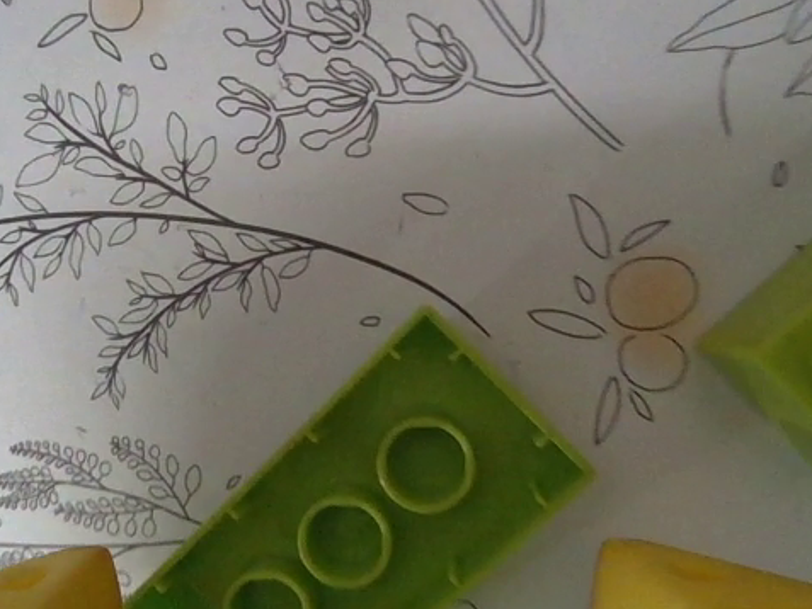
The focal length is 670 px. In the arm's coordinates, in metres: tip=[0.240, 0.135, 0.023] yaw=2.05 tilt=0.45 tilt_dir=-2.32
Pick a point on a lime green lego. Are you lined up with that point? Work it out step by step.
Lime green lego: at (361, 523)
Going straight down, the gripper lands at: (357, 579)
Gap right in the picture ≈ 0.001 m
Gap up in the picture ≈ 0.008 m
Picture right, in the arm's axes = (cos(yaw), sin(yaw)) = (cos(2.05), sin(2.05)) = (-0.461, 0.887)
Picture up, in the arm's axes = (-sin(yaw), cos(yaw)) = (-0.887, -0.461)
Move = gap right × picture right + gap up × picture up = 0.001 × (-0.461, 0.887) + 0.008 × (-0.887, -0.461) = (-0.008, -0.003) m
New position = tip + move = (0.240, 0.135) + (-0.008, -0.003) = (0.232, 0.132) m
Distance to move = √((-0.008)² + (-0.003)²) = 0.009 m
Lined up (within 0.02 m)? 0.009 < 0.02, so yes
